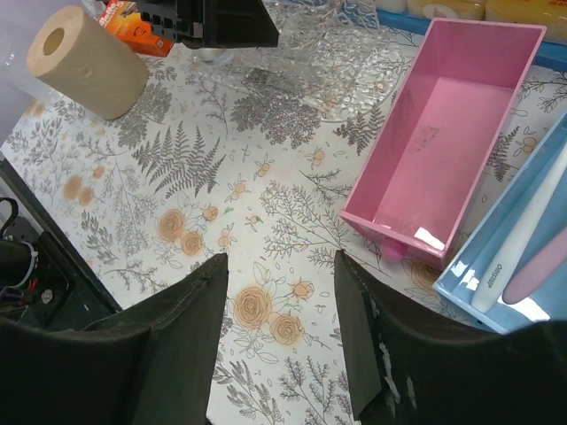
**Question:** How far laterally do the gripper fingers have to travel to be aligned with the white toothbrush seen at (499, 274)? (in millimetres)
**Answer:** Right by 150mm

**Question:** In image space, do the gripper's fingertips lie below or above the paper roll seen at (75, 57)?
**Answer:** Below

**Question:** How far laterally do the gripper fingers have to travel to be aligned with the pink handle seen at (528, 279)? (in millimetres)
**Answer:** Right by 168mm

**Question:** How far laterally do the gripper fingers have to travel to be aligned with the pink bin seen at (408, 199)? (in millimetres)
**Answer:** Right by 109mm

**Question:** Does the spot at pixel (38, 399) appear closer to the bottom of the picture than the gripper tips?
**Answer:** Yes

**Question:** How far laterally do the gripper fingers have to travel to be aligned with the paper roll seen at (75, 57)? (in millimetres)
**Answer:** Left by 253mm

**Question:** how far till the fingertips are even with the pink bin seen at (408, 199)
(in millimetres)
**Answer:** 123mm

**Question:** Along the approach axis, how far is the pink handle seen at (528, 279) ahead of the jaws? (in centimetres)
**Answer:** 3.8cm

